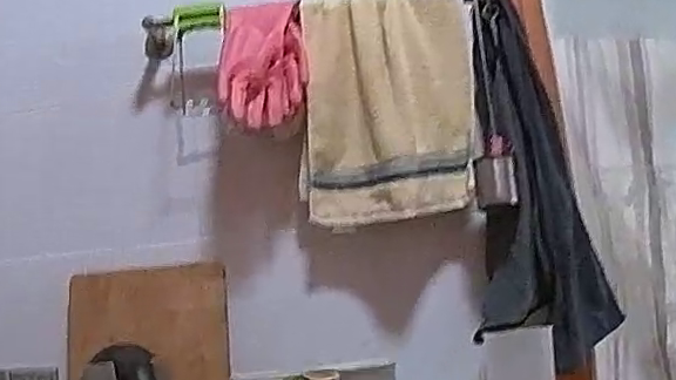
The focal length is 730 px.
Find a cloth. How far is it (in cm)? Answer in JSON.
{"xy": [391, 62], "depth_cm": 103.8}
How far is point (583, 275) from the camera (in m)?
1.028
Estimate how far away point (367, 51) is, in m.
1.037
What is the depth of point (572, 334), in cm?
100.1
